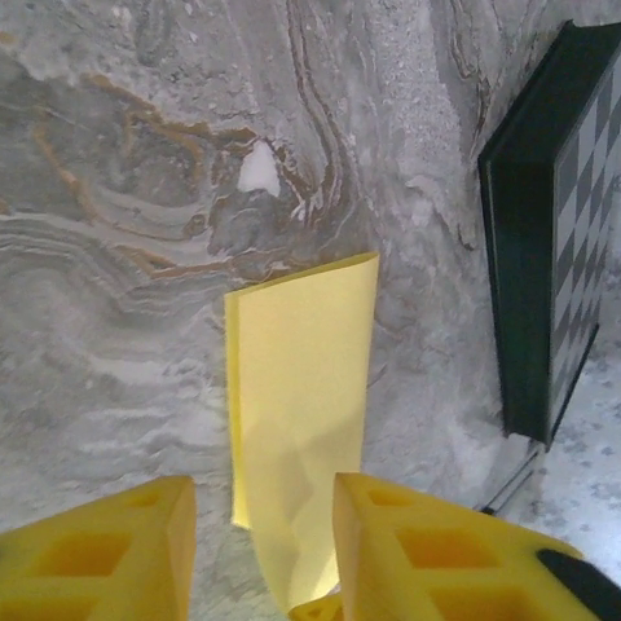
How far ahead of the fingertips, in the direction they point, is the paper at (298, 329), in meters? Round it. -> 0.12 m
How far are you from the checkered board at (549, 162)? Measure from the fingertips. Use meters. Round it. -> 0.29 m
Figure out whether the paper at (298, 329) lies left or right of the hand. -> Right
